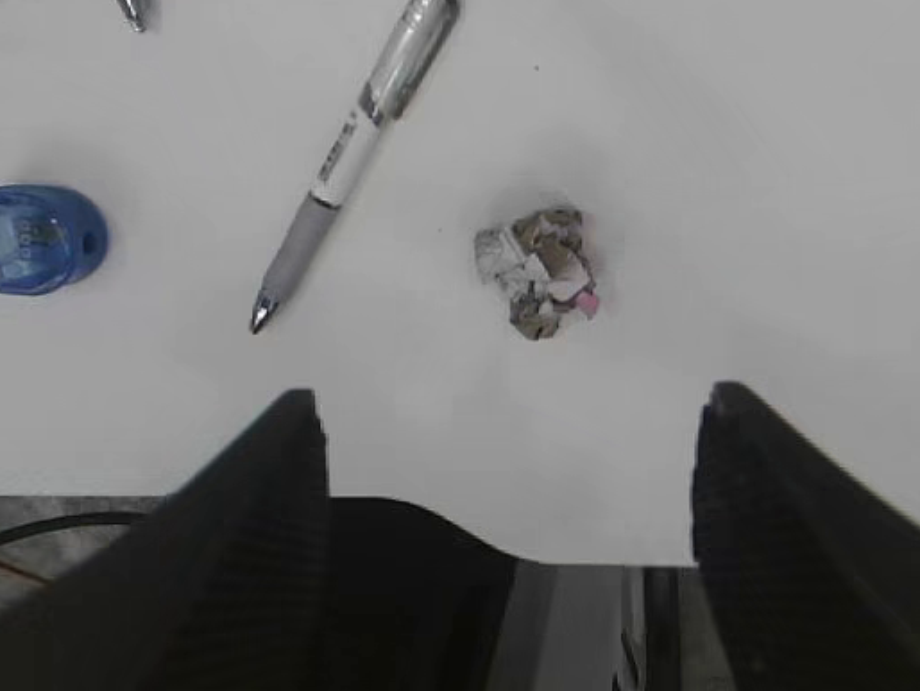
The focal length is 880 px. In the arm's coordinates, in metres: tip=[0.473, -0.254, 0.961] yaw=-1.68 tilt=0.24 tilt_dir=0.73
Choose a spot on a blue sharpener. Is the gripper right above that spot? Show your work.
Blue sharpener: pixel (38, 237)
Spot straight below the gripper: (591, 168)
Offset right in the picture ≈ -0.186 m
Offset up in the picture ≈ -0.026 m
Picture right, in the arm's axes = (cos(yaw), sin(yaw)) = (cos(-1.68), sin(-1.68)) = (-0.109, -0.994)
Picture up, in the arm's axes = (-sin(yaw), cos(yaw)) = (0.994, -0.109)
Move = offset right × picture right + offset up × picture up = -0.186 × (-0.109, -0.994) + (-0.026) × (0.994, -0.109) = (-0.006, 0.188) m
Goal = tip + move = (0.473, -0.254) + (-0.006, 0.188) = (0.467, -0.066) m
Length of the move = √((-0.006)² + 0.188²) = 0.188 m
Lined up (within 0.02 m)? 0.188 ≥ 0.02, so no
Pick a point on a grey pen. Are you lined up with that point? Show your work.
Grey pen: pixel (358, 136)
Spot straight below the gripper: (591, 168)
Offset right in the picture ≈ -0.076 m
Offset up in the picture ≈ 0.010 m
Picture right, in the arm's axes = (cos(yaw), sin(yaw)) = (cos(-1.68), sin(-1.68)) = (-0.109, -0.994)
Picture up, in the arm's axes = (-sin(yaw), cos(yaw)) = (0.994, -0.109)
Move = offset right × picture right + offset up × picture up = -0.076 × (-0.109, -0.994) + 0.010 × (0.994, -0.109) = (0.018, 0.074) m
Goal = tip + move = (0.473, -0.254) + (0.018, 0.074) = (0.491, -0.180) m
Length of the move = √(0.018² + 0.074²) = 0.076 m
Lined up (within 0.02 m)? 0.076 ≥ 0.02, so no
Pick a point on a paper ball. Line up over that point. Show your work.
Paper ball: pixel (541, 271)
Spot straight below the gripper: (591, 168)
Offset right in the picture ≈ -0.012 m
Offset up in the picture ≈ -0.026 m
Picture right, in the arm's axes = (cos(yaw), sin(yaw)) = (cos(-1.68), sin(-1.68)) = (-0.109, -0.994)
Picture up, in the arm's axes = (-sin(yaw), cos(yaw)) = (0.994, -0.109)
Move = offset right × picture right + offset up × picture up = -0.012 × (-0.109, -0.994) + (-0.026) × (0.994, -0.109) = (-0.025, 0.015) m
Goal = tip + move = (0.473, -0.254) + (-0.025, 0.015) = (0.448, -0.239) m
Length of the move = √((-0.025)² + 0.015²) = 0.029 m
Lined up to begin with (within 0.02 m)? 0.029 ≥ 0.02, so no
